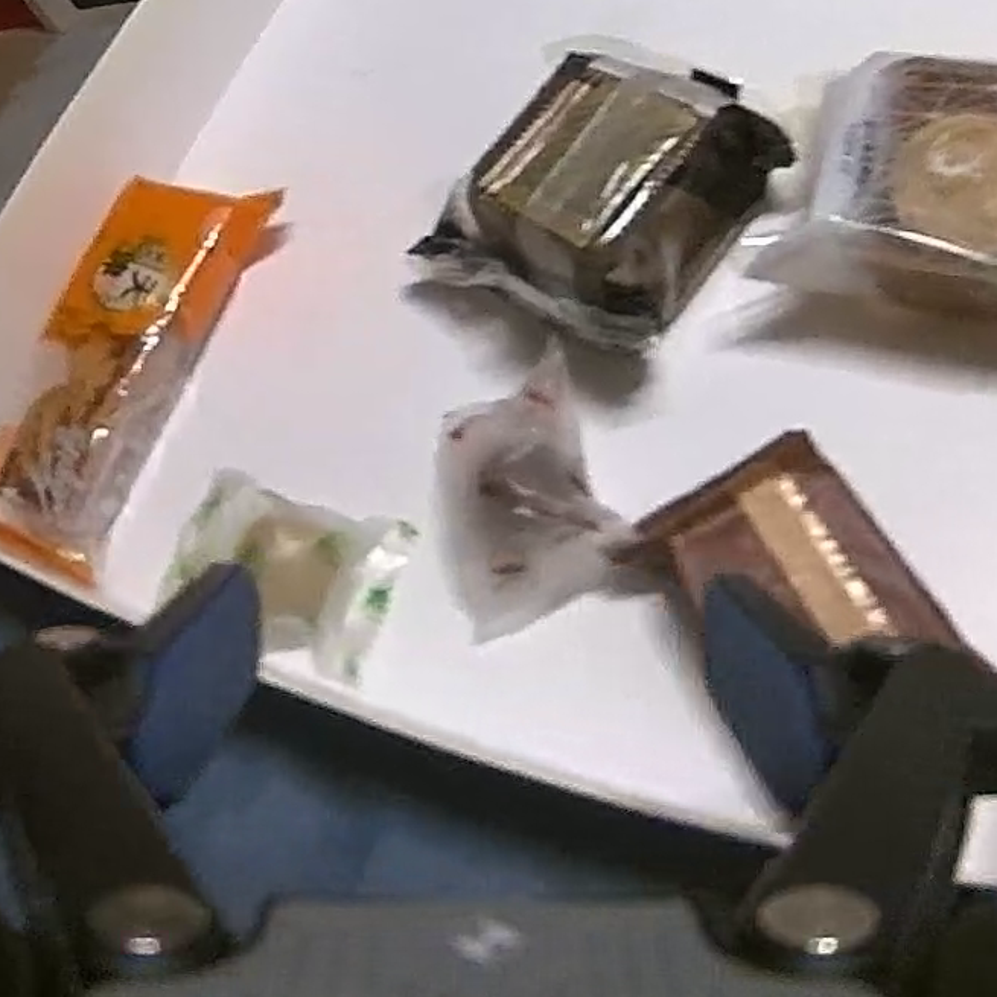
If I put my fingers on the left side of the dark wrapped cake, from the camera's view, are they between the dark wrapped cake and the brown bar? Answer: no
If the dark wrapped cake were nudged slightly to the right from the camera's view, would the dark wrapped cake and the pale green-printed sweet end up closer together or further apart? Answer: further apart
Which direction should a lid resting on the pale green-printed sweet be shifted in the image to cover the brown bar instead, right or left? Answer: right
